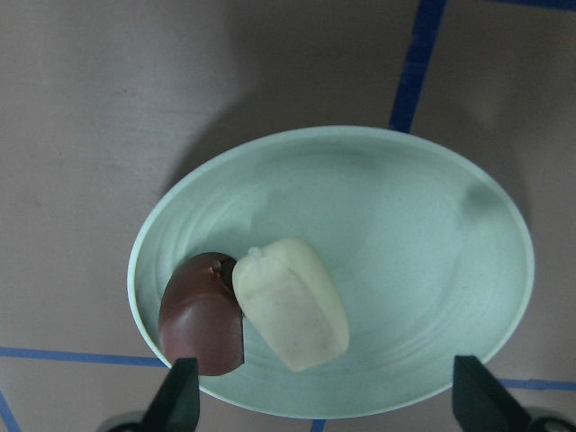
Does pixel x=518, y=61 lie beyond 300 millimeters of the camera? Format: JSON
Answer: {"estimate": false}
Tell me how far into the scene the brown bun @ x=204, y=316 sits, measured from the camera. I need it in millimeters. Format: JSON
Answer: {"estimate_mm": 195}
is pixel x=250, y=408 more distant from the lens than pixel x=380, y=249
Format: JSON
Answer: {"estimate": true}
Checking: how far is pixel x=518, y=61 from the brown bun @ x=204, y=316? I need it in millimeters. Format: JSON
Answer: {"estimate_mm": 172}
Which one's nearer, pixel x=235, y=243 or pixel x=399, y=323? Format: JSON
Answer: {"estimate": "pixel x=235, y=243"}
